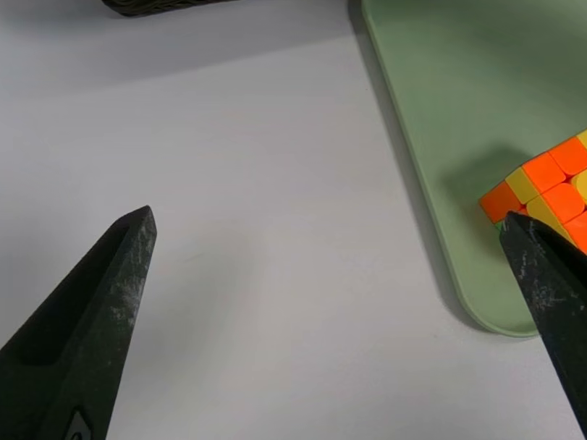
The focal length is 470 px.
How much distance lies between point (494, 242) and point (70, 374), point to point? Use metres. A rough figure will do. -> 0.27
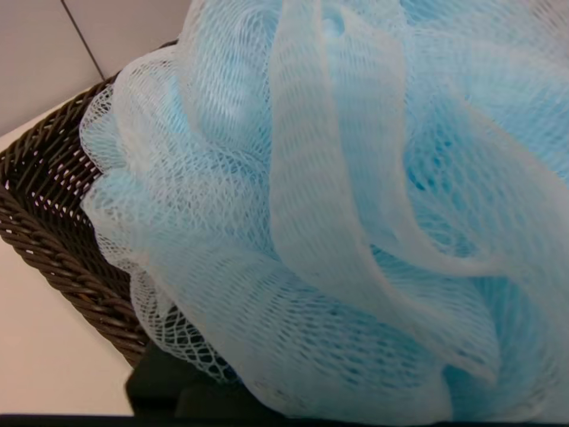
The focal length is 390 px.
How much distance lies between point (65, 65) and point (18, 276), point to point? Use metres. A rough figure will do. -> 0.29
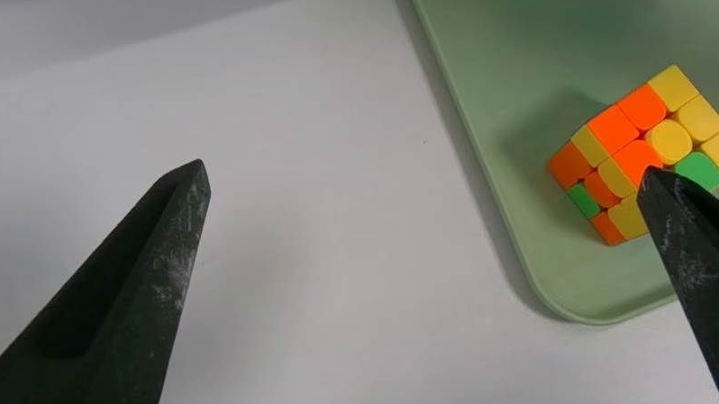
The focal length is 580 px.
How much distance lies between point (485, 101) and point (625, 194), point to point? Use metres. A rough figure will do. -> 0.09
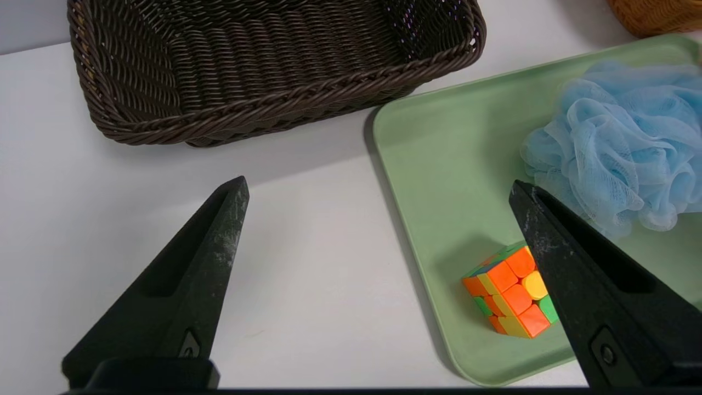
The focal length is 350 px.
How much distance lies between point (77, 238) and point (663, 263), point to point? Use metres. A rough figure will do. -> 0.53
